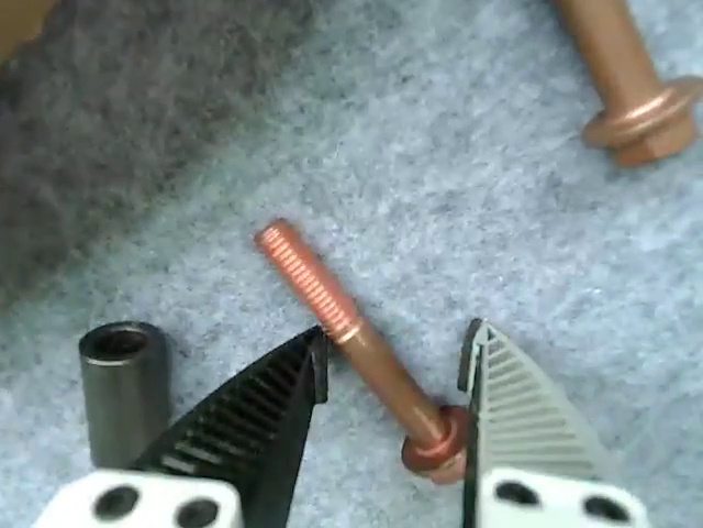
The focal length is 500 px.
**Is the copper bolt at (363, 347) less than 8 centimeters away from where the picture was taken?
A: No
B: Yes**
A: No

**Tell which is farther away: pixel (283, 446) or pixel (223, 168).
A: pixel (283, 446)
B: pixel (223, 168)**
B: pixel (223, 168)

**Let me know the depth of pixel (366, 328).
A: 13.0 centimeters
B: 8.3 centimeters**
A: 13.0 centimeters

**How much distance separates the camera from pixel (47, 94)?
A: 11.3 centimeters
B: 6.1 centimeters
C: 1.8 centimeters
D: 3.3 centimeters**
A: 11.3 centimeters

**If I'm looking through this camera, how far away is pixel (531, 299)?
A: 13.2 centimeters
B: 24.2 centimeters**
A: 13.2 centimeters

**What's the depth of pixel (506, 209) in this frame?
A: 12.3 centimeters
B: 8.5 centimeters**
A: 12.3 centimeters

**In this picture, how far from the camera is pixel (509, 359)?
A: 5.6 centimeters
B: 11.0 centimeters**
B: 11.0 centimeters

